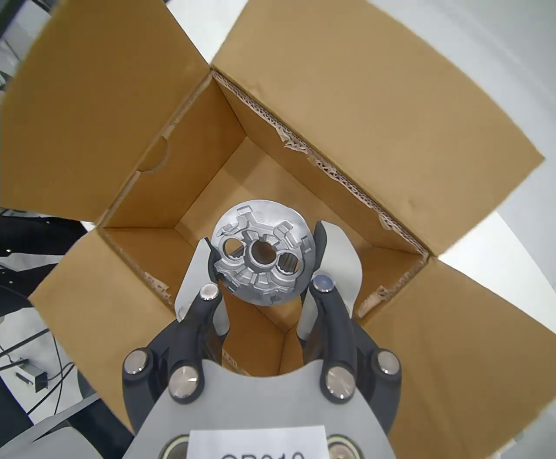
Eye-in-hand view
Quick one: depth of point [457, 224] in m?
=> 0.18 m
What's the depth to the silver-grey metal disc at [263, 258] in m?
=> 0.12 m
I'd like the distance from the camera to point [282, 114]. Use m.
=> 0.21 m
